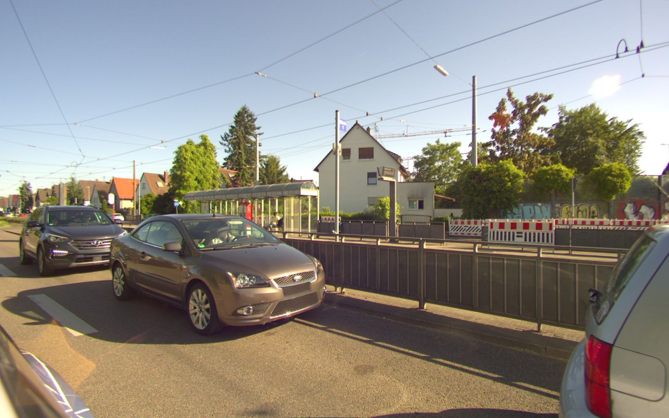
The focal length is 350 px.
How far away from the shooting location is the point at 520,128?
26.5 m

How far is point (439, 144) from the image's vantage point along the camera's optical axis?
190 ft

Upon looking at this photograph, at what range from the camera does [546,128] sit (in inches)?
1927

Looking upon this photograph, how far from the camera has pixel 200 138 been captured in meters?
53.1

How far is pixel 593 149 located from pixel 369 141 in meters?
28.4

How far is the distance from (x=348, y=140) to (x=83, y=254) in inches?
1340

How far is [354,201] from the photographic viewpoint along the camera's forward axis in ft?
130

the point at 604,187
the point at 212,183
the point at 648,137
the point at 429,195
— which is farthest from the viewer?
the point at 212,183

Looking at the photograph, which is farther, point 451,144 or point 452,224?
point 451,144

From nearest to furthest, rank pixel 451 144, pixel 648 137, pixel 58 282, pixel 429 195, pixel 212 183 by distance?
pixel 58 282
pixel 429 195
pixel 648 137
pixel 212 183
pixel 451 144

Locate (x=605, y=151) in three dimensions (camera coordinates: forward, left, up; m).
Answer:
(39.10, -31.11, 6.19)

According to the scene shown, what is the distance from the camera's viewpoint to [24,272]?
8767mm

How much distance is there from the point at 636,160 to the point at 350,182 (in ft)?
111

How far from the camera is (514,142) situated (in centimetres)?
2560

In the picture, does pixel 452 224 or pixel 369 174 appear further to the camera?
pixel 369 174

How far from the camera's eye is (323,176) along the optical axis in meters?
40.7

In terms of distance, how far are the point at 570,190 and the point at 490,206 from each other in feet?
14.2

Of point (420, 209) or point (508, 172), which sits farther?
point (420, 209)

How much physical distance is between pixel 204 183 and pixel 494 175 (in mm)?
39751

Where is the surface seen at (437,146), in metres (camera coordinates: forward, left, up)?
(57.75, -17.98, 9.88)

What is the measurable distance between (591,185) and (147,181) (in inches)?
3011

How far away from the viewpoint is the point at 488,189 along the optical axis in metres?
22.0

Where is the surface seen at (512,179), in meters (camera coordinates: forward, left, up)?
(21.73, -11.44, 1.73)
